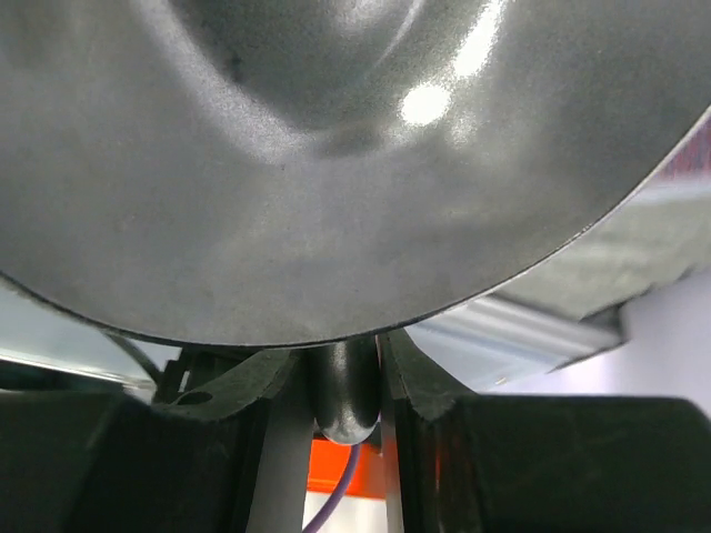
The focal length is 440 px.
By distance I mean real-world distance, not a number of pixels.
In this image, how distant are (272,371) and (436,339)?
12.89 inches

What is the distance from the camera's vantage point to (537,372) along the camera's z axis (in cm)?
45.0

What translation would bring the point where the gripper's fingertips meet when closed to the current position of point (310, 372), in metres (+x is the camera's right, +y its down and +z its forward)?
(-0.009, 0.010, -0.036)

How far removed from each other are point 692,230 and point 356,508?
416 millimetres

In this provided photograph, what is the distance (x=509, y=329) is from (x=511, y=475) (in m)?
0.361

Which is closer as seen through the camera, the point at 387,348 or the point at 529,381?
the point at 387,348

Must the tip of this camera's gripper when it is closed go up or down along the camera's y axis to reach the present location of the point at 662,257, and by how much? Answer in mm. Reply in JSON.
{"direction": "up", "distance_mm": 23}

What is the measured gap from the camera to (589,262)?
10.98 inches

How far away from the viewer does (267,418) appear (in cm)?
7.2

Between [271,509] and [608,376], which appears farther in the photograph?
[608,376]

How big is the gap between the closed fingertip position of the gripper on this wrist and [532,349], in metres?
0.304

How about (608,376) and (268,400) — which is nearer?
(268,400)

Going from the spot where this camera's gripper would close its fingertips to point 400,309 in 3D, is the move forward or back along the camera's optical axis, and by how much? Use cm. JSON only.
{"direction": "back", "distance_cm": 5.5}

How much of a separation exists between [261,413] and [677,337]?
35.5cm

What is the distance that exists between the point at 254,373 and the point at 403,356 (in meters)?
0.032

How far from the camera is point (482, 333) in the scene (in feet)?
1.257

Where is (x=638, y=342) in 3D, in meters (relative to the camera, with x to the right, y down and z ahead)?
(0.222, 0.063, 0.352)

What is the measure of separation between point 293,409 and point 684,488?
0.259 feet

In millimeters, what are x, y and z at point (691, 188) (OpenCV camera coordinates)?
(161, -38, 212)

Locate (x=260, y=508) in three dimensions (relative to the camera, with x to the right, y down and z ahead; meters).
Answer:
(-0.017, 0.040, 0.071)

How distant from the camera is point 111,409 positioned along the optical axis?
1.39 inches

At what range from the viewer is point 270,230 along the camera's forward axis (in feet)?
0.326

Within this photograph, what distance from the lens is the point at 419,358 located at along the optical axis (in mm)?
98

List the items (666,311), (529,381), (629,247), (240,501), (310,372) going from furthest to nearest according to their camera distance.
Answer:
(529,381) > (666,311) > (629,247) > (310,372) > (240,501)

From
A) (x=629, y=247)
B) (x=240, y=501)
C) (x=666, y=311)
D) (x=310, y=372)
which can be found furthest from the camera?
(x=666, y=311)

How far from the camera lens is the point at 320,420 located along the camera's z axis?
0.375 ft

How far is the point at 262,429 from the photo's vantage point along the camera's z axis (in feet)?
0.228
